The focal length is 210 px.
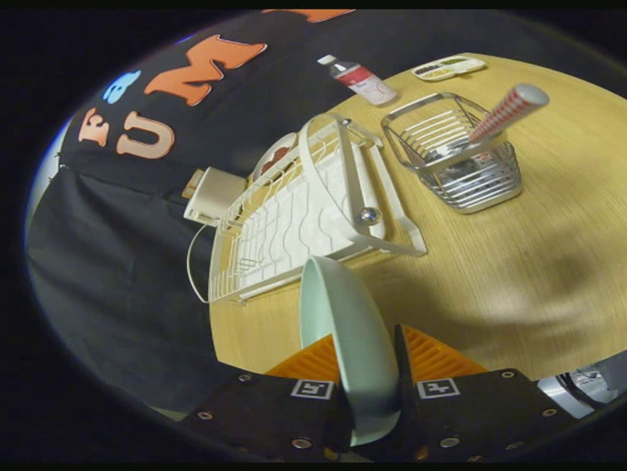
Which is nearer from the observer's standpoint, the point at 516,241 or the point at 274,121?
the point at 516,241

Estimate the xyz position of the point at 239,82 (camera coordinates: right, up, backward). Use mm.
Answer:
(-248, 435, -462)

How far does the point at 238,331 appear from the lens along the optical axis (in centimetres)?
48.4

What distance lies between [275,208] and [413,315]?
0.38 meters

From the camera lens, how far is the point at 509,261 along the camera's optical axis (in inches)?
4.91

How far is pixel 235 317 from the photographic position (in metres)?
0.52

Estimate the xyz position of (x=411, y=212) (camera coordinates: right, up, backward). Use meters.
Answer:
(0.114, 0.027, -0.221)

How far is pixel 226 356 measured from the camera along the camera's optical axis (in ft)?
1.76

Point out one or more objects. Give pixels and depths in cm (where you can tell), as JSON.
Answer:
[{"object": "rack", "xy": [303, 206], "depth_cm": 39.3}, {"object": "basket", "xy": [459, 155], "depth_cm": 11.3}, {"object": "spoon", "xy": [503, 114]}, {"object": "plate", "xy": [350, 340]}, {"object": "tabletop", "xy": [554, 265]}]

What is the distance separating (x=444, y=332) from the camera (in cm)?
15.9

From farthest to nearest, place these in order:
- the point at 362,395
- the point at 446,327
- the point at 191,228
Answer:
1. the point at 191,228
2. the point at 446,327
3. the point at 362,395

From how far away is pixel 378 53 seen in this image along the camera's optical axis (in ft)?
1.18

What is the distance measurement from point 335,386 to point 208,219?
653 mm

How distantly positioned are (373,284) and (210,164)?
0.74m

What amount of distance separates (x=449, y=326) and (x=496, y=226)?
0.11m

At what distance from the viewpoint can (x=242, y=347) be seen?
0.45 m

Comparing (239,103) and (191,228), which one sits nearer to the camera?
(239,103)

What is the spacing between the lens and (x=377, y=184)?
27.5cm
